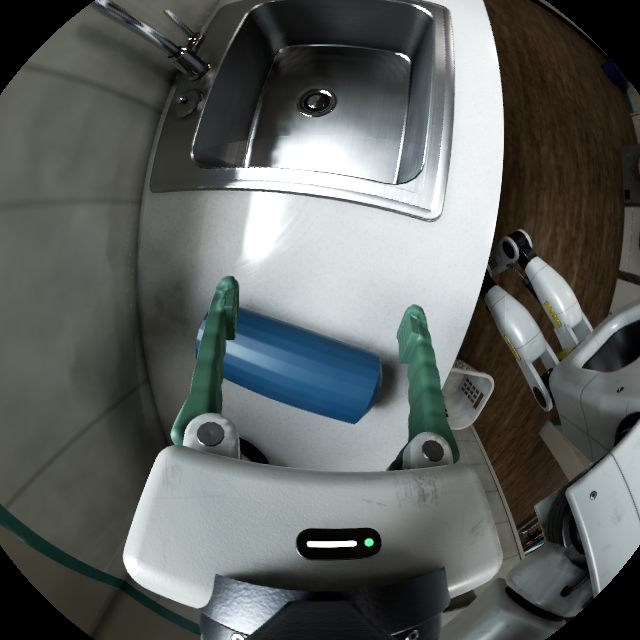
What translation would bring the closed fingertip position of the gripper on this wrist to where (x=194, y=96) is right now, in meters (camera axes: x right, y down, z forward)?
(-0.226, -0.391, 0.065)

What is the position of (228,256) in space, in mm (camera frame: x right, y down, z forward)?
(-142, -99, 339)

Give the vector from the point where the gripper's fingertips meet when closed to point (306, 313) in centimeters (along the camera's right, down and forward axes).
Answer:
(-2.2, 0.0, 17.2)

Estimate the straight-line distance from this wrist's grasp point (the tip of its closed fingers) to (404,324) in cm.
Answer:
6.3

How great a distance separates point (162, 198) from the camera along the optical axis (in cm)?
32.2

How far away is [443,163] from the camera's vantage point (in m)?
0.24

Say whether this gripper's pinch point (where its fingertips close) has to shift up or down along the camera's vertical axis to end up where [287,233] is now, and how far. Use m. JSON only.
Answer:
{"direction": "up", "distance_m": 0.113}

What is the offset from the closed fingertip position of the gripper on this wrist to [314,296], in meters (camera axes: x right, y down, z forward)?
(-0.010, -0.025, 0.162)

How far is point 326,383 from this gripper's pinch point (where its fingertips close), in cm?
12.8

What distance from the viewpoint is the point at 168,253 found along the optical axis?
354 millimetres

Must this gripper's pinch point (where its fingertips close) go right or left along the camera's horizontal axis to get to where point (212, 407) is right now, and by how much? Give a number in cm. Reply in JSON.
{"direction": "left", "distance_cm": 4.1}

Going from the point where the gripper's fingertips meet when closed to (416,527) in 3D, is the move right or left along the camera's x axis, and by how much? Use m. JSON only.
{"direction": "right", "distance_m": 0.022}

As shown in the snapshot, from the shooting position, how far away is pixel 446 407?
49.45 inches

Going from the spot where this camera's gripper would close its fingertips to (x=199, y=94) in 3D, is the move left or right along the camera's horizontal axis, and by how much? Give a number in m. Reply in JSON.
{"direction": "left", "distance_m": 0.216}

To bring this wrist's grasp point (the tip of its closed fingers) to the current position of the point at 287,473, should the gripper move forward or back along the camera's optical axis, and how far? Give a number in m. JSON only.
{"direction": "back", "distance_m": 0.127}

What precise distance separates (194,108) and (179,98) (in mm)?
40

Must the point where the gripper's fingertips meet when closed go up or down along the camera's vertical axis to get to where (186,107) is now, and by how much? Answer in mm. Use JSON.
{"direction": "up", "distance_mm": 372}

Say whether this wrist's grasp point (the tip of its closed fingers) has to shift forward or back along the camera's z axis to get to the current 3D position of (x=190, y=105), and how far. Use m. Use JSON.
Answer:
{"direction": "forward", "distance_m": 0.072}

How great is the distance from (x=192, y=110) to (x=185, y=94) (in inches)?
2.19

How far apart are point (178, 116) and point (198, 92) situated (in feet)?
0.19
